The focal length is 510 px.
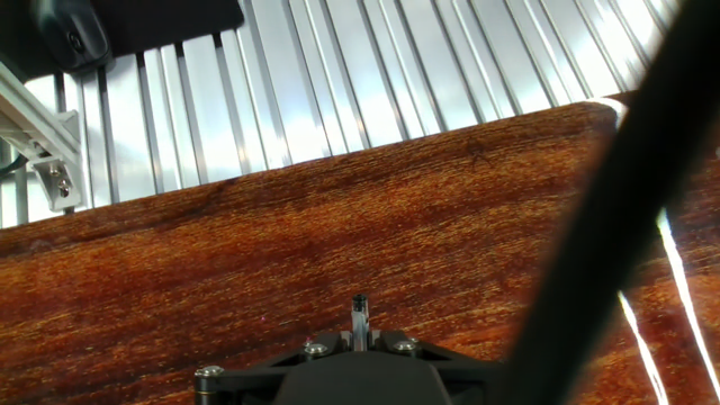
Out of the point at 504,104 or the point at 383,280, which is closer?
the point at 383,280

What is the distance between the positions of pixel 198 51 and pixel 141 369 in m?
0.320

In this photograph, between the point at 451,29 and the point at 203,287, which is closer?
the point at 203,287

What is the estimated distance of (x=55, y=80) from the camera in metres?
0.517

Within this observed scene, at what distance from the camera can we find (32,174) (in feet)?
1.562

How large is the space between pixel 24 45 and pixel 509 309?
0.540m

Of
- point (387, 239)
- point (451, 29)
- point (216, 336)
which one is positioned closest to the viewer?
point (216, 336)

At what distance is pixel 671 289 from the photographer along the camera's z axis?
0.464m

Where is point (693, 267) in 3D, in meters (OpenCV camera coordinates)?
(0.305, 0.053, 0.473)

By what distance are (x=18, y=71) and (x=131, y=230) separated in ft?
0.716

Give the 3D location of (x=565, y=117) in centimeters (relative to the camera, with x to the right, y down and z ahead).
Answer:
(20.7, -9.5, 52.5)

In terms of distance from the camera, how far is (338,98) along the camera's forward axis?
1.711 feet

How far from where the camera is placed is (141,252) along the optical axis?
454mm

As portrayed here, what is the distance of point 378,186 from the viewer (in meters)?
0.488

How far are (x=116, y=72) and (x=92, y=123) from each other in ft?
0.201

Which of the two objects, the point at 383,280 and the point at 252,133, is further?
the point at 252,133

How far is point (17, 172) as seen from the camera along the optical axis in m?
0.476

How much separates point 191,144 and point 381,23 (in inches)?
9.58

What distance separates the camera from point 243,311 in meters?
0.439

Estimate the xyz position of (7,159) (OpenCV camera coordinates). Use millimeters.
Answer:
(-334, -47, 475)

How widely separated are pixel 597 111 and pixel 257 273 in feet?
1.248

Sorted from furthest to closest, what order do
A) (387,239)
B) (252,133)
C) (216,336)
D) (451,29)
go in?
(451,29) → (252,133) → (387,239) → (216,336)

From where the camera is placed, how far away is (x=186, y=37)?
53.8 centimetres
